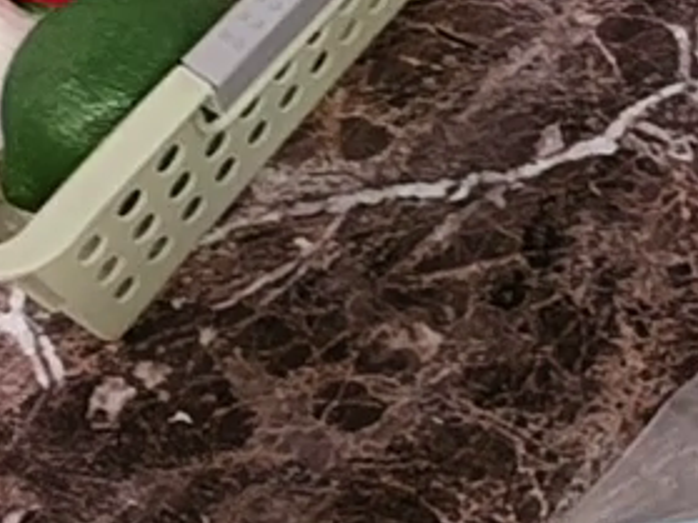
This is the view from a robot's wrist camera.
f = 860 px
Input: what depth is the spot at (198, 466) at
(A) 106 centimetres
(B) 24 centimetres
(C) 50 centimetres
(D) 226 centimetres
Output: B
Input: depth from camera for the spot at (158, 198)
(A) 5 centimetres
(B) 46 centimetres
(C) 22 centimetres
(D) 10 centimetres
Output: C
Input: How far does the camera sit from the spot at (6, 449)?
(A) 3 centimetres
(B) 12 centimetres
(C) 24 centimetres
(D) 6 centimetres
Output: C
Input: Say the depth of the spot at (253, 296).
(A) 61 centimetres
(B) 16 centimetres
(C) 39 centimetres
(D) 25 centimetres
Output: D
Input: does the camera sit more than 10 centimetres from the spot at (406, 446)
(A) No
(B) Yes
Output: B
Input: I'd like to know the distance between the spot at (11, 424) and the spot at (406, 446).
(A) 12 centimetres
(B) 3 centimetres
(C) 1 centimetre
(D) 6 centimetres
Output: A
Input: Let me check the distance from the spot at (6, 449) to the spot at (288, 301).
(A) 10 centimetres
(B) 20 centimetres
Output: A
